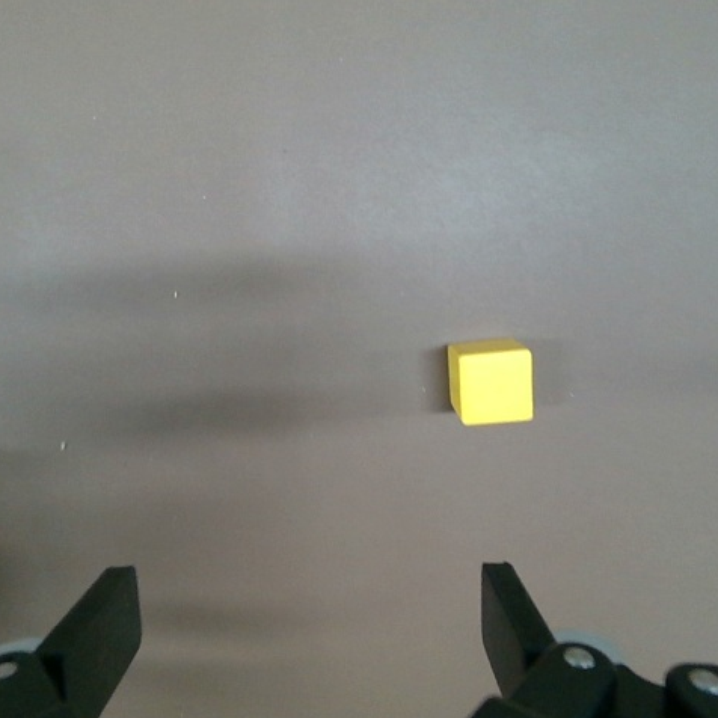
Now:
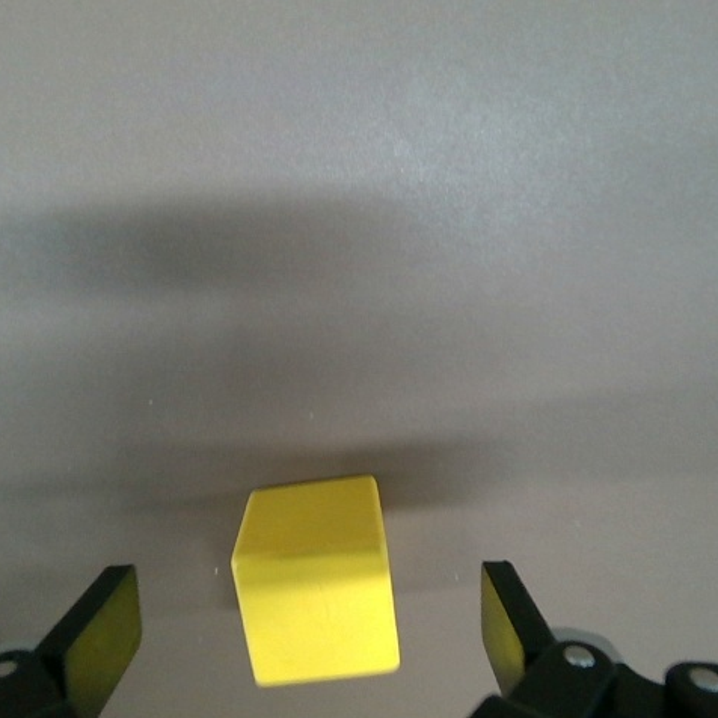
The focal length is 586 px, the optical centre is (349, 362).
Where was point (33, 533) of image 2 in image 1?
[335, 361]
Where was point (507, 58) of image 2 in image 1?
[594, 129]
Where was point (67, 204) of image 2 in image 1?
[379, 190]
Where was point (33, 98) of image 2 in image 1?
[371, 140]
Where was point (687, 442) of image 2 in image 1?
[678, 323]
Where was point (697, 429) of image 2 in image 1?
[684, 316]
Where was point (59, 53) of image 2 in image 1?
[386, 120]
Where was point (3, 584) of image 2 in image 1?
[314, 389]
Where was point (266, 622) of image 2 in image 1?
[476, 386]
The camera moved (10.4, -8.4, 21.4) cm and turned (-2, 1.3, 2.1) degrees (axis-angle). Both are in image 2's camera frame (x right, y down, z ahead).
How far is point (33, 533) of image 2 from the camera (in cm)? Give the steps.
Same point in image 1: (335, 361)
Lens distortion: small
Corrected for the turn = (335, 361) rotated by (2, -1.3, -2.1) degrees = (321, 341)
Shift in x = 321 - 33 = 288 px
Pixels from centre = 321 - 349 = -28 px
Depth = (focal length · move right - pixels from centre · move ahead) / shift = (586 · 10.4 - (-28) · 21.4) / 288 = (6094.4 - (-599.2)) / 288 = 6693.6 / 288 = 23.2 cm
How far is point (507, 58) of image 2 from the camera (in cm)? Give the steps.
Same point in image 1: (594, 129)
Lens distortion: small
Corrected for the turn = (594, 129) rotated by (2, -1.3, -2.1) degrees = (573, 99)
Shift in x = 573 - 507 = 66 px
Pixels from centre = 573 - 349 = 224 px
Depth = (focal length · move right - pixels from centre · move ahead) / shift = (586 · 10.4 - 224 · 21.4) / 66 = (6094.4 - 4793.6) / 66 = 1300.8 / 66 = 19.7 cm
